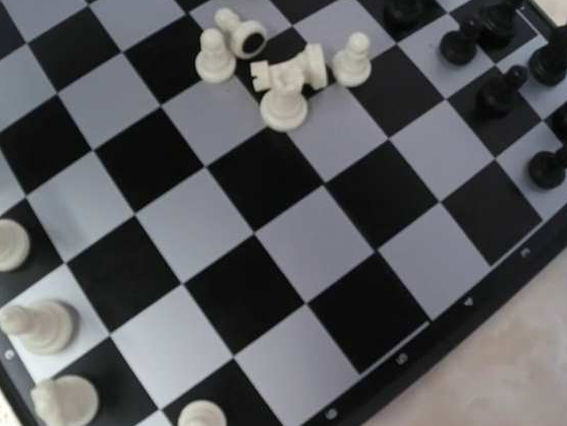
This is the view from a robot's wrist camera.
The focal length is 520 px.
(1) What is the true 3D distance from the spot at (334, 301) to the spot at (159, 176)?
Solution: 79 mm.
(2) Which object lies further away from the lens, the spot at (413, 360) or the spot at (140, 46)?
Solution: The spot at (140, 46).
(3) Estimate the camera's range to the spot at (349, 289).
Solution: 184 mm.
